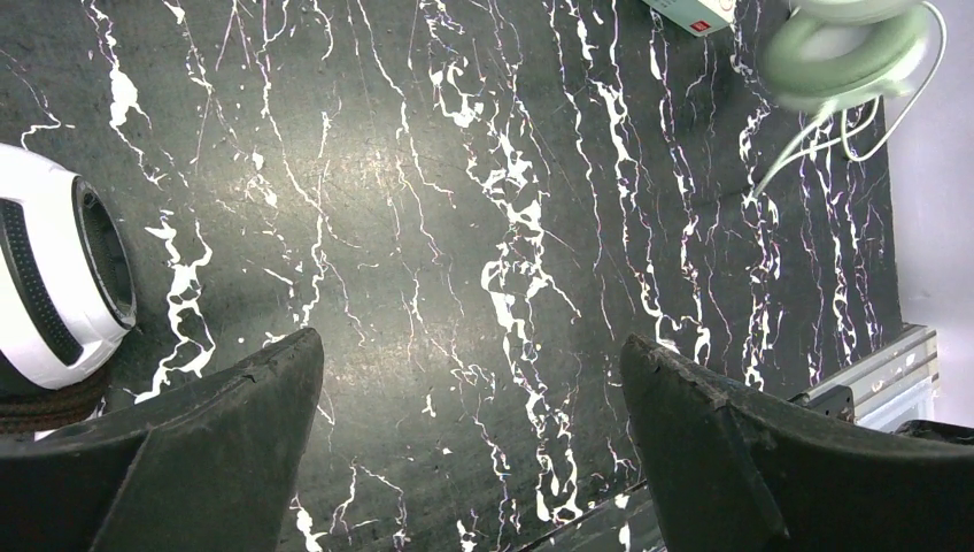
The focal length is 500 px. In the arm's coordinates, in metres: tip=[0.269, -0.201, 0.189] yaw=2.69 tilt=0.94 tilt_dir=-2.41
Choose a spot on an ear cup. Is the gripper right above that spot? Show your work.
Ear cup: pixel (803, 77)
Where the gripper would land: (344, 302)
Gap right in the picture ≈ 0.339 m
Gap up in the picture ≈ 0.170 m
Picture right, in the arm's axes = (cos(yaw), sin(yaw)) = (cos(2.69), sin(2.69)) = (-0.900, 0.436)
Picture up, in the arm's axes = (-sin(yaw), cos(yaw)) = (-0.436, -0.900)
Move = gap right × picture right + gap up × picture up = 0.339 × (-0.900, 0.436) + 0.170 × (-0.436, -0.900) = (-0.379, -0.005) m
New position = tip + move = (0.269, -0.201) + (-0.379, -0.005) = (-0.110, -0.206) m
Distance to move = √((-0.379)² + (-0.005)²) = 0.379 m
Lined up (within 0.02 m)? 0.379 ≥ 0.02, so no
